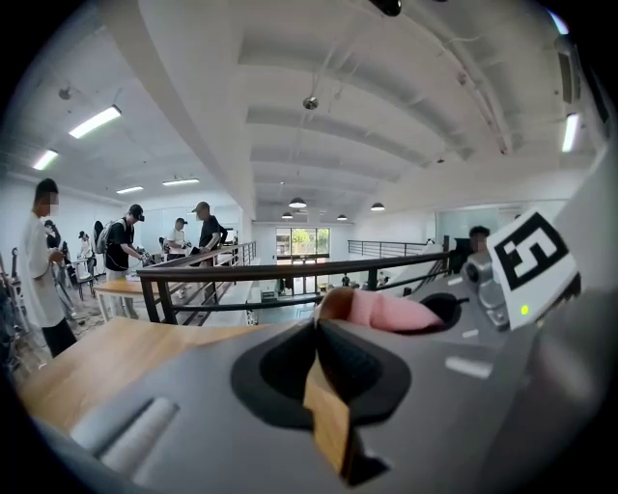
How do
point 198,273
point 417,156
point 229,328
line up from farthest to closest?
point 417,156, point 198,273, point 229,328

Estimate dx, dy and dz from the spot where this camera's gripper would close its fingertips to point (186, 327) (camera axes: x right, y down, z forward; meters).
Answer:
(-0.636, 0.349, 0.425)

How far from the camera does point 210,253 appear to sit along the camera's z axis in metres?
1.659

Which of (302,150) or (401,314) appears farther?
(302,150)

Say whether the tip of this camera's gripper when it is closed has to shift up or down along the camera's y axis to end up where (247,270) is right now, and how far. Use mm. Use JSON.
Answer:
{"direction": "down", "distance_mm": 81}

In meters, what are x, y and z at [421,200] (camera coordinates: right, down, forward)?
(4.078, -1.763, 4.631)

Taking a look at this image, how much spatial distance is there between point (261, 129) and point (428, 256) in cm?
410.3

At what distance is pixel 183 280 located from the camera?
661 mm

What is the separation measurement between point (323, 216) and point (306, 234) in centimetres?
130.6

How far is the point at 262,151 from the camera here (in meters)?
3.690

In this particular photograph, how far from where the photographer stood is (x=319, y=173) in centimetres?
496.7

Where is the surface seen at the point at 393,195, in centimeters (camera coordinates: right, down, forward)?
(343.6, -221.0, 561.0)

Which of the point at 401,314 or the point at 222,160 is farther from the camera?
the point at 222,160

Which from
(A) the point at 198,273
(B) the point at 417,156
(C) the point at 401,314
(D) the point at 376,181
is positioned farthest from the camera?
(D) the point at 376,181

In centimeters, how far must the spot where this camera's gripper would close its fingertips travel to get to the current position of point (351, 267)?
90.4

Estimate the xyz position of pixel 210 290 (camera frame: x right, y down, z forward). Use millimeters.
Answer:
(-1469, 636, 1806)

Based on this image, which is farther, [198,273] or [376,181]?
[376,181]

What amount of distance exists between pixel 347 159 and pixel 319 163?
0.915 metres

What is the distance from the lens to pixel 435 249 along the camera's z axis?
372.4cm

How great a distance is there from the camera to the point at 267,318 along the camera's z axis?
575.4 cm

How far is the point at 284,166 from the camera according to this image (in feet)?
14.715

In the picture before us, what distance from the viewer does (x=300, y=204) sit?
4128 millimetres

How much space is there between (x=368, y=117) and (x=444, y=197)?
12.332 feet

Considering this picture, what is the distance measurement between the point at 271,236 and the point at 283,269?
21.921 feet

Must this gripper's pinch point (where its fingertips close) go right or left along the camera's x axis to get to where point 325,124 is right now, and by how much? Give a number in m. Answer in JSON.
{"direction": "right", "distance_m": 0.288}

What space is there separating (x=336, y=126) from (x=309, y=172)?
2.145 meters

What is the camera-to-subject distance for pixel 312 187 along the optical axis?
550.4 cm
